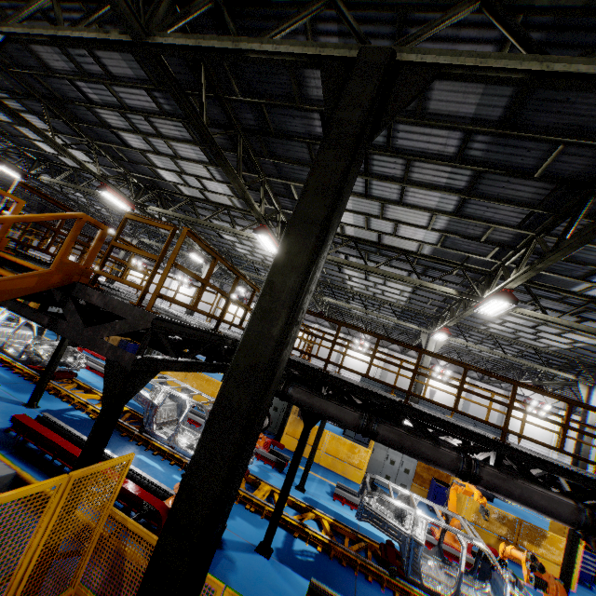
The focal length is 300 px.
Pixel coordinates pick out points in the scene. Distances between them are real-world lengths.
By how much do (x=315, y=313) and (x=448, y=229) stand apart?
4.60 metres

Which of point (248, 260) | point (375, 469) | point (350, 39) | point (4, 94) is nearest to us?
point (350, 39)

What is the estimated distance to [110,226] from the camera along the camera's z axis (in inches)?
834

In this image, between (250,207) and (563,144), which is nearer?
(563,144)

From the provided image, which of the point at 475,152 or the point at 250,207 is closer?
the point at 475,152

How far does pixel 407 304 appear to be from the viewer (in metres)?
17.2

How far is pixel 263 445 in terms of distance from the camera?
467 inches

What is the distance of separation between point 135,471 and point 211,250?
19.5 feet

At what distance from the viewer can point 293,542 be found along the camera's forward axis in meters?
7.45

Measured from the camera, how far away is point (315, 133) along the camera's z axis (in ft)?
22.5

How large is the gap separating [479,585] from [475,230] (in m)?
9.44

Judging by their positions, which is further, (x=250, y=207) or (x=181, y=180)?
(x=181, y=180)

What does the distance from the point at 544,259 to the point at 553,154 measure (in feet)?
7.31

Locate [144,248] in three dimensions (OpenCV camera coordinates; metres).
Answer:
(-17.62, -5.73, 34.28)

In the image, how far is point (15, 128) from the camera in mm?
13398

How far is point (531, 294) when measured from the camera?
9.49m

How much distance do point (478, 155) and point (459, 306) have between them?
8536mm

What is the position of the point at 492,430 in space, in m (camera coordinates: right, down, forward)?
(12.90, 8.82, 19.80)

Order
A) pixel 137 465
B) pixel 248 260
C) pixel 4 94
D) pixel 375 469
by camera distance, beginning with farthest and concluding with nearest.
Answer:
pixel 248 260 > pixel 375 469 > pixel 4 94 > pixel 137 465

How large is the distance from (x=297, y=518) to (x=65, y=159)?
18.9m

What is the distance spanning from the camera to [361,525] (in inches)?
378

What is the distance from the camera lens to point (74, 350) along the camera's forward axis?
40.9 ft

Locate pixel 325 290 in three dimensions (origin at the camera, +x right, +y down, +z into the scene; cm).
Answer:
(197, -57, 2141)
